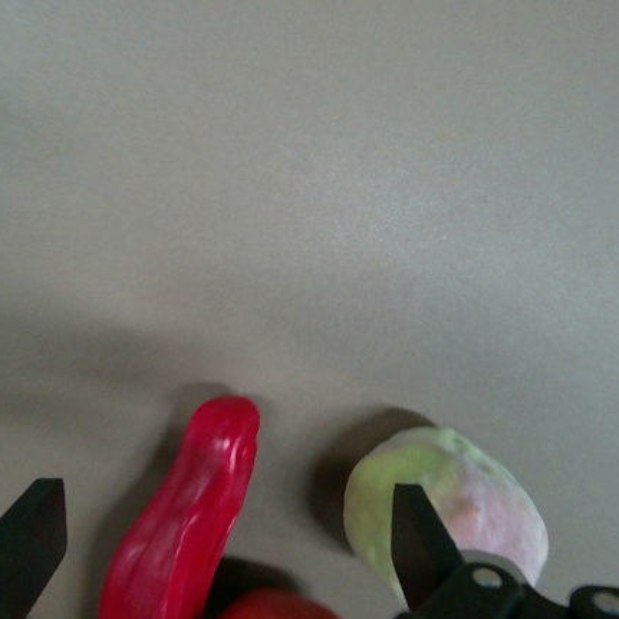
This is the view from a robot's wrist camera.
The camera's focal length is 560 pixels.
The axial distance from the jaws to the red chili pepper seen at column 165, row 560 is 33 mm.
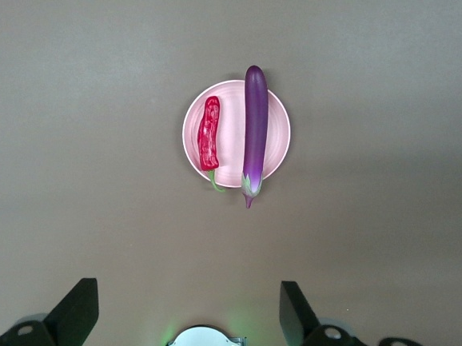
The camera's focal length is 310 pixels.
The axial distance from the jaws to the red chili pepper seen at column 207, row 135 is 407 mm.
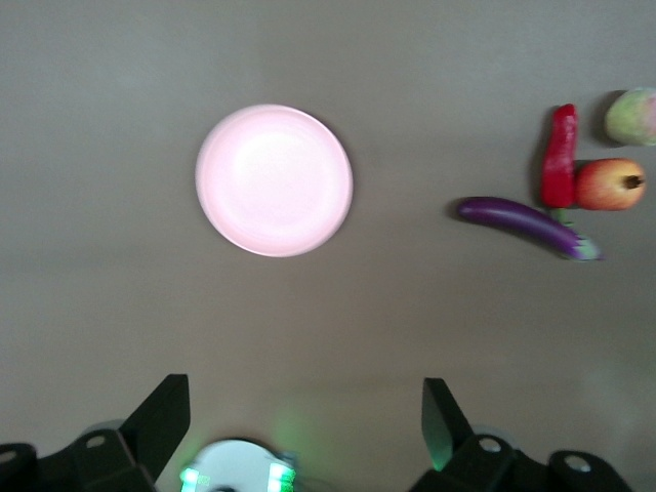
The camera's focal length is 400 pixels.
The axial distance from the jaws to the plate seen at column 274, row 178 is 384 mm.
